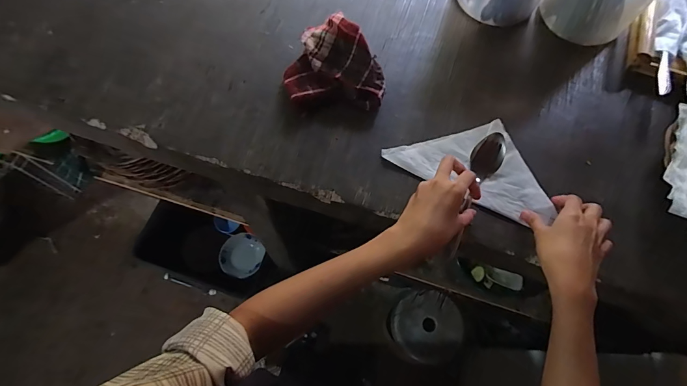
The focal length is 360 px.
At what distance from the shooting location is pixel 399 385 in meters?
1.229

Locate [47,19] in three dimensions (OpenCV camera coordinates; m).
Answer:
(-0.453, -0.265, 0.553)

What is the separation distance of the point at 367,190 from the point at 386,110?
12.5 cm

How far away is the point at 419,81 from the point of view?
0.536 meters

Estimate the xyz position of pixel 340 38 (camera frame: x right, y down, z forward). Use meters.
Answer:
(-0.004, -0.210, 0.492)

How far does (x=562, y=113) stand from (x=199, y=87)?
529 mm

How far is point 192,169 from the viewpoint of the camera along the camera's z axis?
0.519 metres

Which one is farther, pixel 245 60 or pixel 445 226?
pixel 245 60

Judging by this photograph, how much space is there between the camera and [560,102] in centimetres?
53.6

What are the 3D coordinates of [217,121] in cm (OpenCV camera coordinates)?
(-17.4, -9.9, 50.1)

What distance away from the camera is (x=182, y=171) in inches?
36.47

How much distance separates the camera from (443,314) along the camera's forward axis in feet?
3.785

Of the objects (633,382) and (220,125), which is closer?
(220,125)

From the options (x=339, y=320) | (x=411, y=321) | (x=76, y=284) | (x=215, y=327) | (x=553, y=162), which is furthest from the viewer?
(x=76, y=284)

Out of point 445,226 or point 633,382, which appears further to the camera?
point 633,382

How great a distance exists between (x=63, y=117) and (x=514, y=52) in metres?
0.670

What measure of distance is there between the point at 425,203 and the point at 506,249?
0.138m

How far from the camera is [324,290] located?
0.374 m

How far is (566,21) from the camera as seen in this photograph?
549 mm

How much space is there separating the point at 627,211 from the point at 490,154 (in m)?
0.192

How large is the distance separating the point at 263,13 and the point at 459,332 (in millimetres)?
1041

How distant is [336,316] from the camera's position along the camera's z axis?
134.5 cm

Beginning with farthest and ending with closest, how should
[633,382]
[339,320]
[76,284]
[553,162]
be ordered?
[76,284] > [339,320] > [633,382] > [553,162]
